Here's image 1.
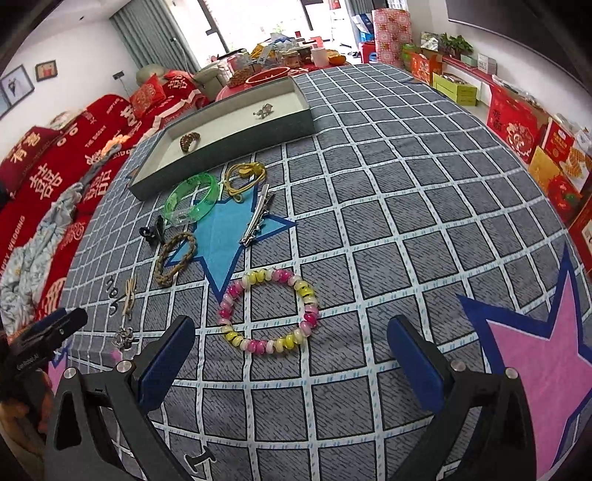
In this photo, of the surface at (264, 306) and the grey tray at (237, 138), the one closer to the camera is the surface at (264, 306).
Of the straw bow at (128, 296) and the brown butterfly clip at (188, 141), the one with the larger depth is the brown butterfly clip.
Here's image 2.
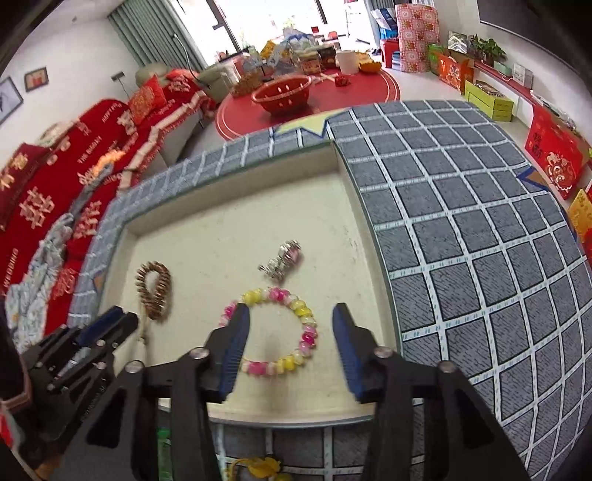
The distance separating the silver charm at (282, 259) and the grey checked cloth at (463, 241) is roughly 14.1 centimeters.
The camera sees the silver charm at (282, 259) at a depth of 16.1 centimeters.
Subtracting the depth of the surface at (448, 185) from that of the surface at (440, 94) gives 97.2 centimeters.
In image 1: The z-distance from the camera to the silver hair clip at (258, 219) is 19.5 centimeters.
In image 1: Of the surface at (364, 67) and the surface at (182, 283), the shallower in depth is the surface at (182, 283).
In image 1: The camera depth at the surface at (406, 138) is 20.8 centimeters.
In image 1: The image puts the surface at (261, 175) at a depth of 21.9 centimeters.
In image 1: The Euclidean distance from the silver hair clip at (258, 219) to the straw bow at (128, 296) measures 16.7 centimeters.
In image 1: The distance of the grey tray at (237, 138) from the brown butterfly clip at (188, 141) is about 14.1 centimeters.
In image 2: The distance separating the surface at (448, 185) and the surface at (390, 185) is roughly 5.9 centimeters.
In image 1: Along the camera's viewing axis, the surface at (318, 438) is 10.0 centimeters out.
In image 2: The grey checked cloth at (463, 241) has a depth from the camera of 13.8 centimeters.
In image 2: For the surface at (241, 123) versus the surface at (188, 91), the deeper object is the surface at (188, 91).
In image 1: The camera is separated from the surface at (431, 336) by 11.3 centimeters.
